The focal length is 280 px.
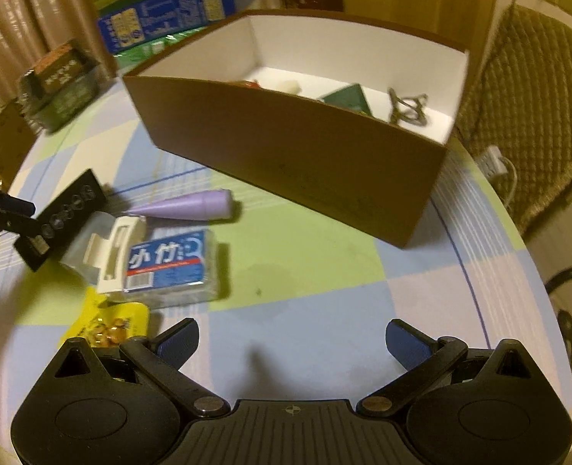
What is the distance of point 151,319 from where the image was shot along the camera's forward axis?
0.222m

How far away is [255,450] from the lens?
0.041 meters

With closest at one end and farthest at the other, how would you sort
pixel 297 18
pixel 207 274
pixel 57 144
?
pixel 207 274, pixel 297 18, pixel 57 144

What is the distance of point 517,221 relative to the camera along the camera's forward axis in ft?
1.873

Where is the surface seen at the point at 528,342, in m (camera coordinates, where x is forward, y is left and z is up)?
(0.171, -0.214, -0.092)

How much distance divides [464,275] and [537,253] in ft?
2.258

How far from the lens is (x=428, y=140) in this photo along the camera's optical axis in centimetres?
14.1

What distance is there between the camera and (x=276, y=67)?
17.14 inches

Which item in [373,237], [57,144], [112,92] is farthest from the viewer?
[112,92]

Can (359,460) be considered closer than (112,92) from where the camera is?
Yes

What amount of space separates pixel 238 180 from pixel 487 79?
0.761 metres

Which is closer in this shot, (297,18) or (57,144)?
(297,18)

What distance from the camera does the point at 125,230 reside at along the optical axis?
25.2 centimetres

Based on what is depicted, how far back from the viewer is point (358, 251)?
0.794ft

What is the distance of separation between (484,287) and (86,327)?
0.367 metres

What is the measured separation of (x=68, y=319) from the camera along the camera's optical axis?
226mm

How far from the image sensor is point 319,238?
253mm

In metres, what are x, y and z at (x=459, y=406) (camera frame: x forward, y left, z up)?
(0.046, -0.039, -0.038)

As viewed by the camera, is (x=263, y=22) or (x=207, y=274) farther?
(x=263, y=22)

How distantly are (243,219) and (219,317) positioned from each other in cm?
9.7

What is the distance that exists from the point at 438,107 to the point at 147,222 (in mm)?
397

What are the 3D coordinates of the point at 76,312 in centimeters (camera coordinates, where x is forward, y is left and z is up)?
(23.0, 21.8, -7.7)

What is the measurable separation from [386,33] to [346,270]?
307 millimetres
